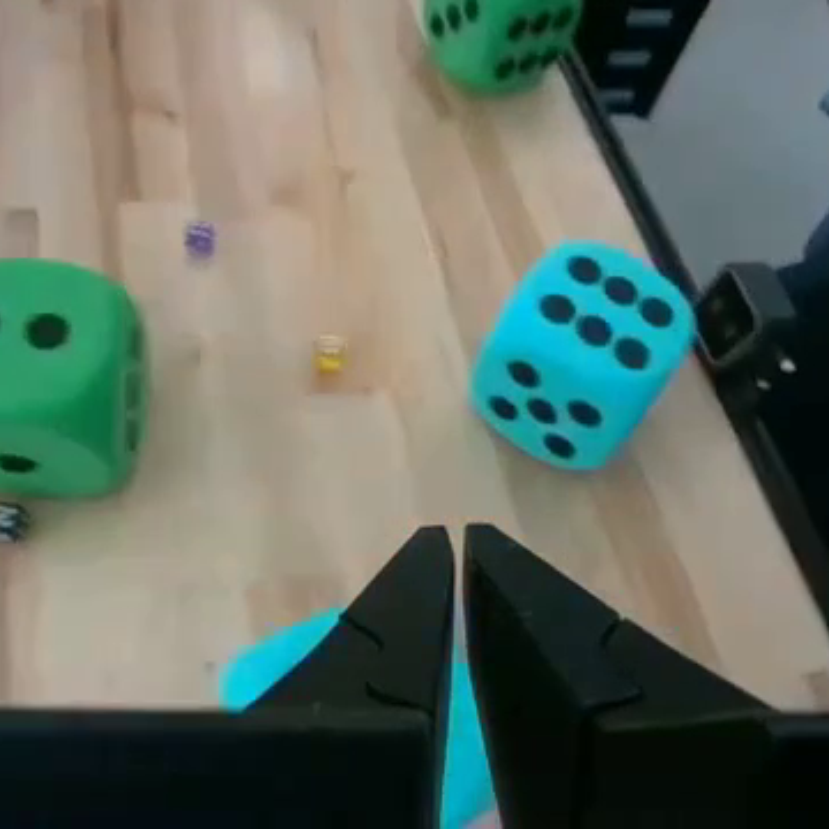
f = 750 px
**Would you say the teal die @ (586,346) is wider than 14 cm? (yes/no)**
no

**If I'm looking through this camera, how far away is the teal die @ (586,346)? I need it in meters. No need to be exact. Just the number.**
0.33

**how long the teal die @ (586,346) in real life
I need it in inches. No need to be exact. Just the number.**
4

